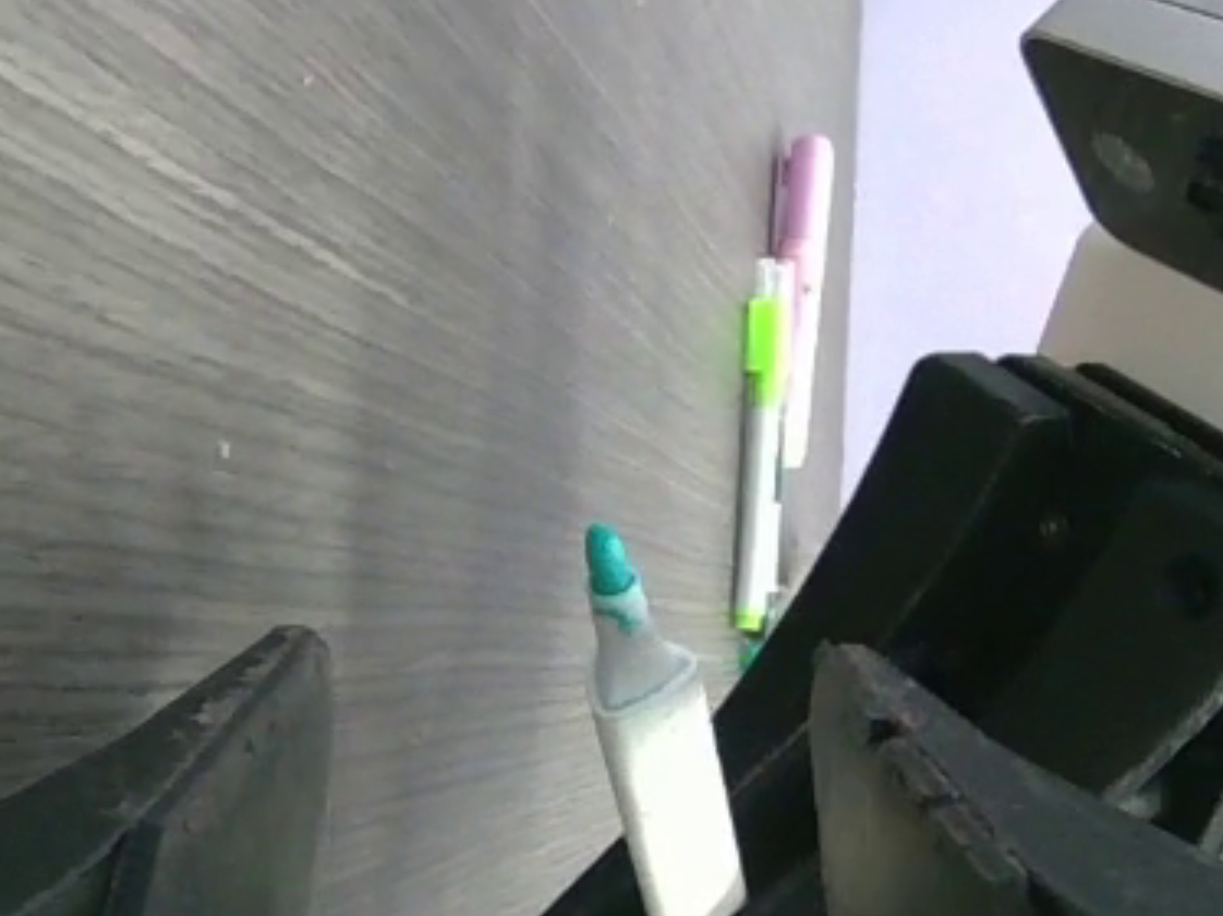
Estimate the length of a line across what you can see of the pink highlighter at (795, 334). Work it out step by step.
Physical size: about 11.7 cm
Edges: (788, 469), (806, 136)
Apparent size = sqrt((806 - 788)^2 + (469 - 136)^2) = 333 px
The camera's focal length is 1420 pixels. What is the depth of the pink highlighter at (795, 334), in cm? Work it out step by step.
Depth = focal length * physical size / apparent size = 1420 * 11.7 / 333 = 49.9 cm
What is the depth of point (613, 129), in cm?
30.8
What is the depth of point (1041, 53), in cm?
16.9
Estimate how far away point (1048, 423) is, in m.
0.181
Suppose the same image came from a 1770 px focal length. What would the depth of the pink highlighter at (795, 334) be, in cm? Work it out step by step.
Depth = focal length * physical size / apparent size = 1770 * 11.7 / 333 = 62.2 cm
